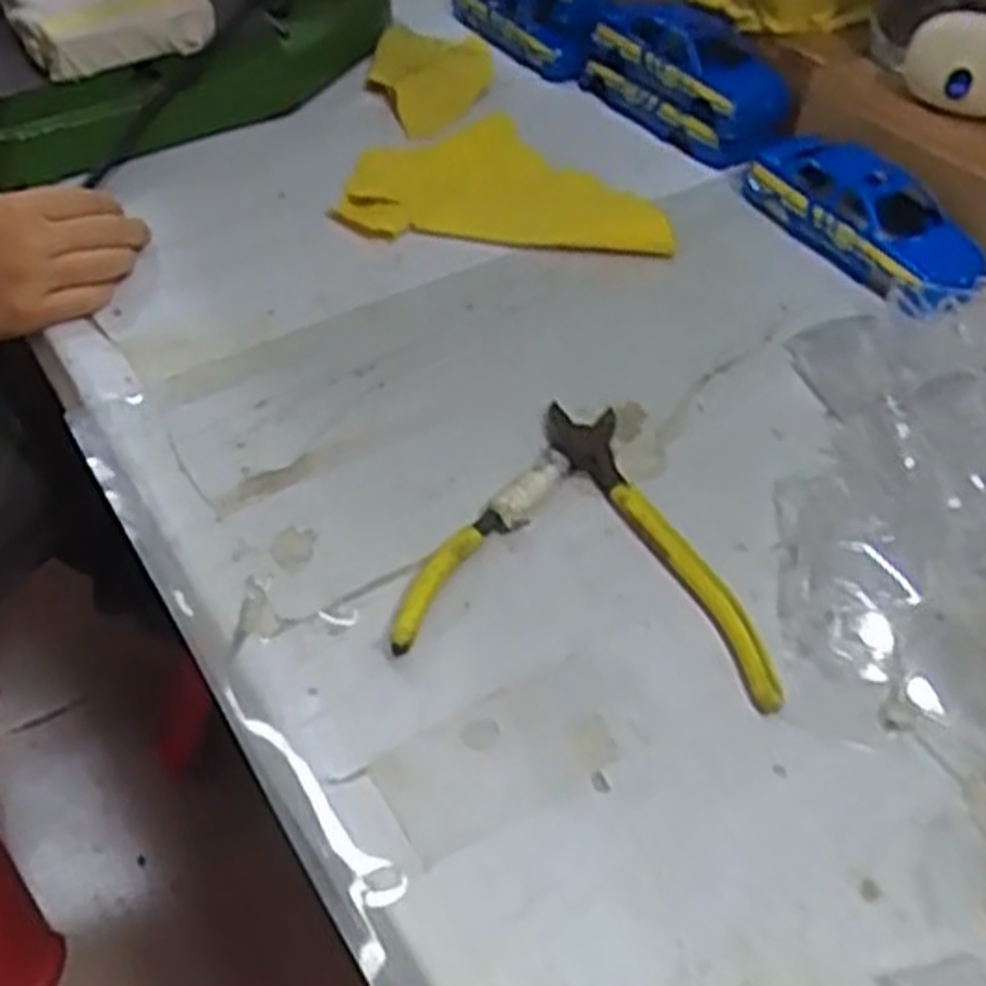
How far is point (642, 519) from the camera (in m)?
0.42
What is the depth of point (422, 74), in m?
0.71
